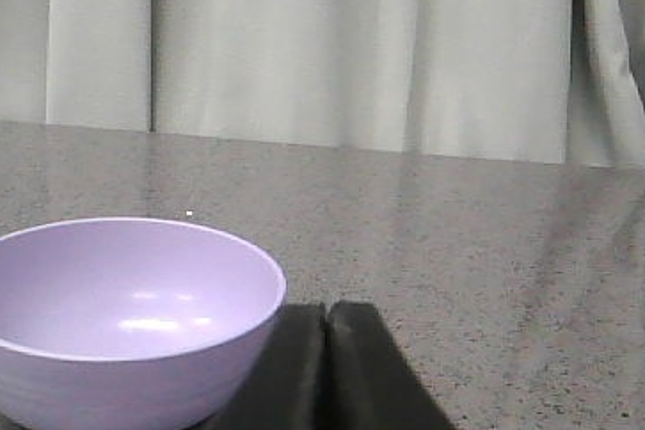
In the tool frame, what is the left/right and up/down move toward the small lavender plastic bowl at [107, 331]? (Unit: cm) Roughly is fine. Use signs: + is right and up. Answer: (-10, -15)
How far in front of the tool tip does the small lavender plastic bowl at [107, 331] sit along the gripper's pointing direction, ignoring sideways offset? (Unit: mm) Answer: 248
